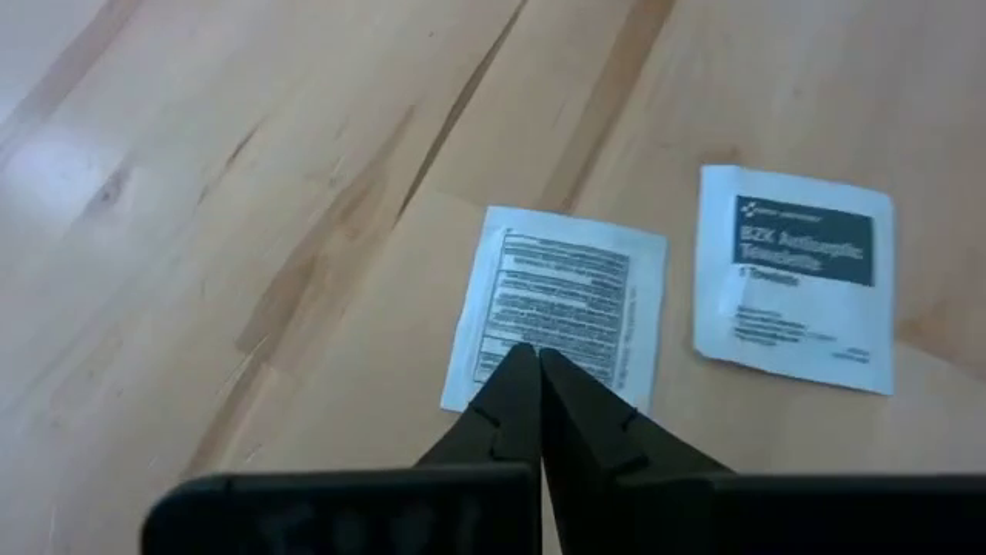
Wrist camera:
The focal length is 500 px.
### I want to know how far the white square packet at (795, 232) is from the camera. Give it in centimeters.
Close to 13.5 cm.

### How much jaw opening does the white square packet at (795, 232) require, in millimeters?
Around 51 mm across.

